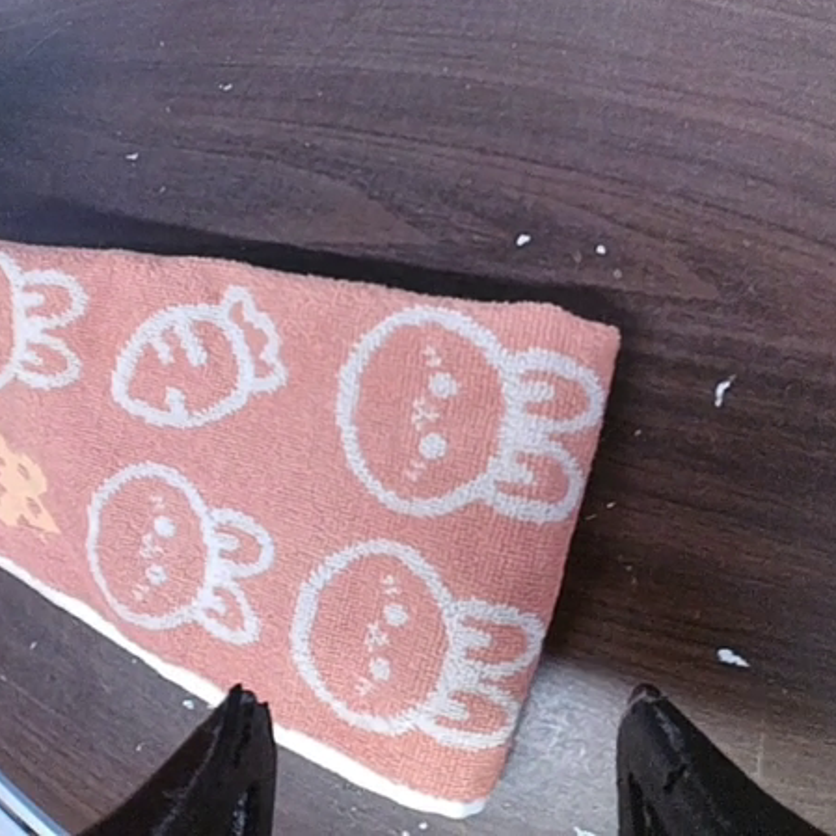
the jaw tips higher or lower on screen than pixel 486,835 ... higher
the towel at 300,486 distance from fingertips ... 0.076 metres
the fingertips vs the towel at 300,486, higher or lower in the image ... lower
